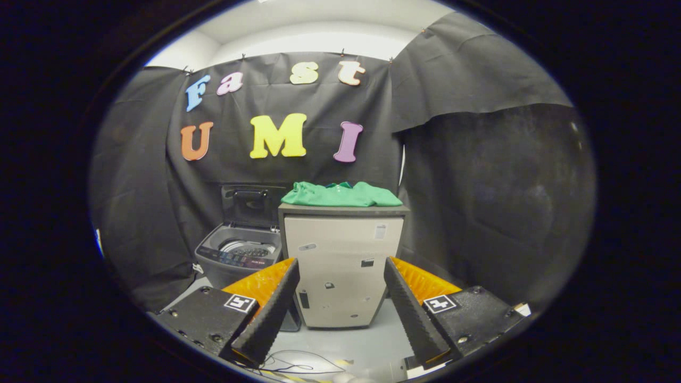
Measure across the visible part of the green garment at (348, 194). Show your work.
Real size ≈ 37.6 cm
Edges: (287, 194), (393, 194)
Apparent size = 393 − 287 = 106 px
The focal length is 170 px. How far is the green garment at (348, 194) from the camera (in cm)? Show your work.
Distance from the camera = focal length × real size / apparent size = 170 × 37.6 / 106 = 60.3 cm
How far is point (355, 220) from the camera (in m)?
0.501
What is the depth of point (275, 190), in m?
0.737
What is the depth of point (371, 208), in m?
0.506
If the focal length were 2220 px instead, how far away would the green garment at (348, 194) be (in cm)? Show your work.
Distance from the camera = focal length × real size / apparent size = 2220 × 37.6 / 106 = 787.5 cm
